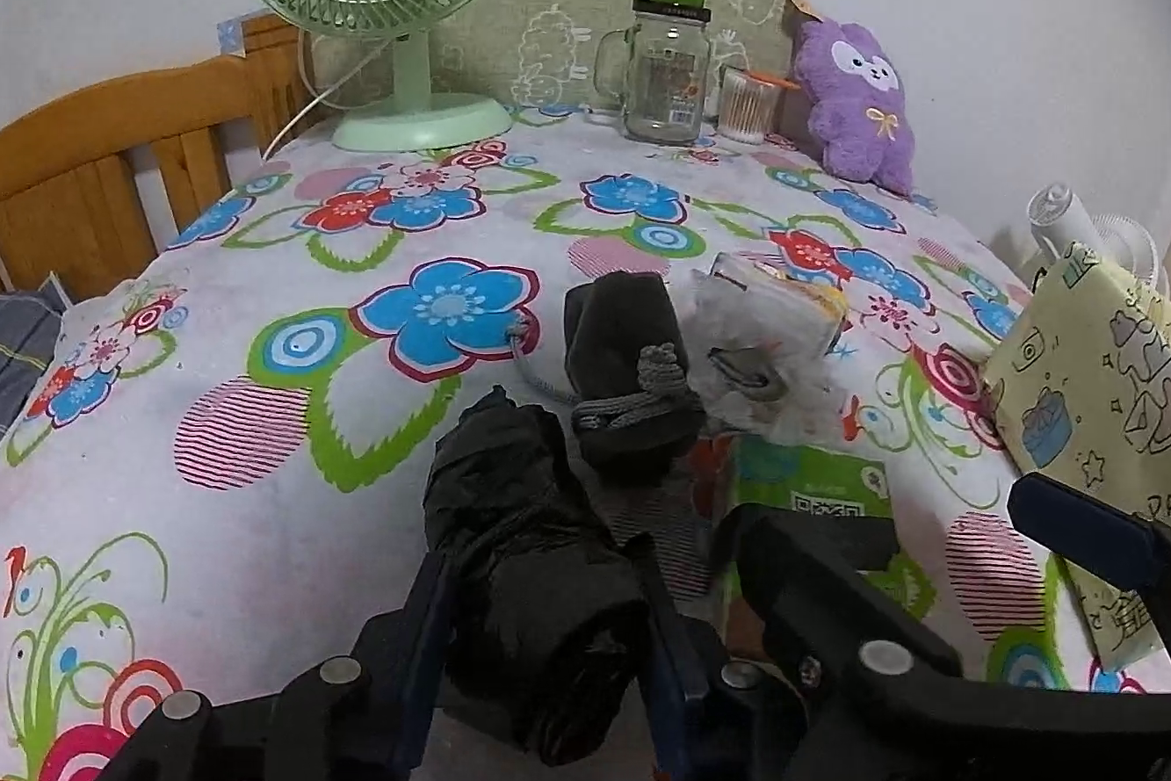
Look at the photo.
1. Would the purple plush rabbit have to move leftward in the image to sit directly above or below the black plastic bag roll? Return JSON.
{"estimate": "yes"}
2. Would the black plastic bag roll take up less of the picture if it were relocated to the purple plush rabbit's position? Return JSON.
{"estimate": "yes"}
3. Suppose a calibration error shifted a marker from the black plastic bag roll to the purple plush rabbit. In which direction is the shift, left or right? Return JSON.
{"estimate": "right"}
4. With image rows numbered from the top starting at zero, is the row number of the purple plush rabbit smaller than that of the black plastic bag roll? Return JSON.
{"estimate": "yes"}
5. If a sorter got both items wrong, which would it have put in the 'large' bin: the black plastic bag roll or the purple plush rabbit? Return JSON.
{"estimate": "the black plastic bag roll"}
